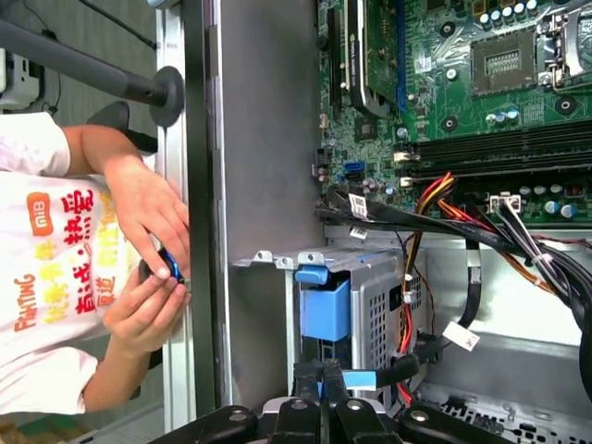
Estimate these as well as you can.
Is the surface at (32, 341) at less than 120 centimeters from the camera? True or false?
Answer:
True.
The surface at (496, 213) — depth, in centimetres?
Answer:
24.1
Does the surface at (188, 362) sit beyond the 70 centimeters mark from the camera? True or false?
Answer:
False.
